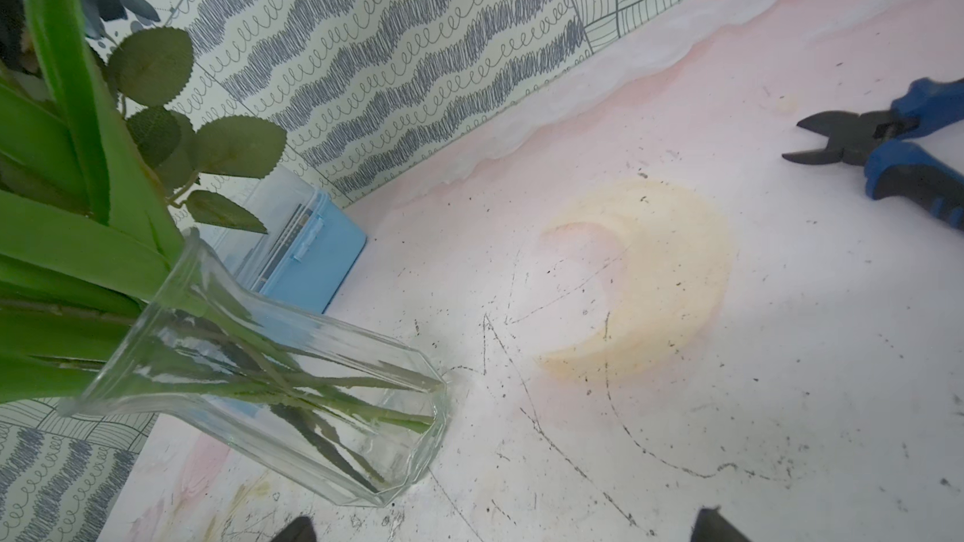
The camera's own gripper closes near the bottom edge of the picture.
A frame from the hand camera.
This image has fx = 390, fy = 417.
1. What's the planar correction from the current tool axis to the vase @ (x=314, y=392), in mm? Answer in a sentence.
To line the gripper up with the vase @ (x=314, y=392) in its own frame, it should move 109mm left and 51mm down.
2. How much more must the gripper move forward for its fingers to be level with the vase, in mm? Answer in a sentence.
Only counting the approach direction, the vase is forward of the fingertip plane by 120mm.
